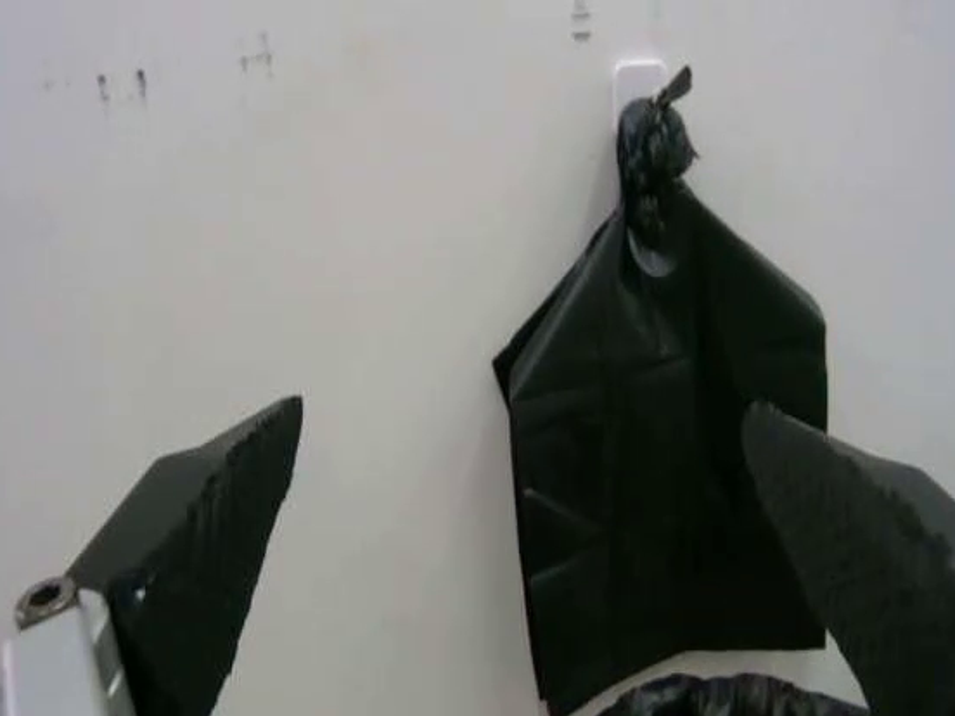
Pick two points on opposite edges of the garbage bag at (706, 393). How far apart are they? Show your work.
True span ~ 30.2 cm
Edge pixels: (508, 418), (826, 378)
Apparent span = sqrt((826 - 508)**2 + (418 - 378)**2) = 321 px
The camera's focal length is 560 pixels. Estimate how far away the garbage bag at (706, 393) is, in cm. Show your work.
Depth = focal length * true span / apparent span = 560 * 30.2 / 321 = 52.7 cm
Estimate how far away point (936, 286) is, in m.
0.577
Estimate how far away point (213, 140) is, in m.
0.478
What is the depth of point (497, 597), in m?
0.567
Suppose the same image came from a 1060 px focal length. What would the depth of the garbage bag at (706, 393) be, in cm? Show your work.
Depth = focal length * true span / apparent span = 1060 * 30.2 / 321 = 99.7 cm
